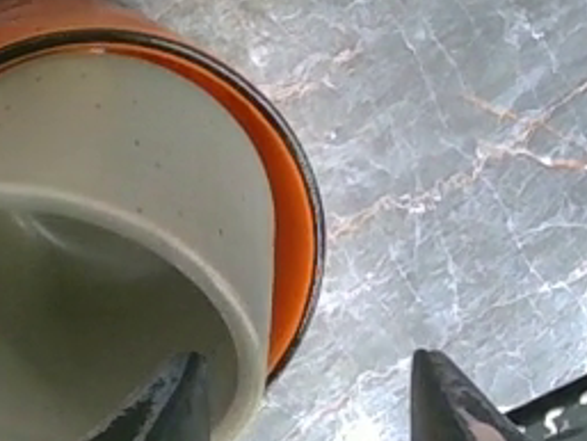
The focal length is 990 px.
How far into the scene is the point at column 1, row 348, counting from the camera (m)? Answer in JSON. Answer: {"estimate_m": 0.177}
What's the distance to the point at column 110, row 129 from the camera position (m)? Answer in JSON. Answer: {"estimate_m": 0.148}
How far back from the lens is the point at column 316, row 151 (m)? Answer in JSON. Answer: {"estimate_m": 0.286}
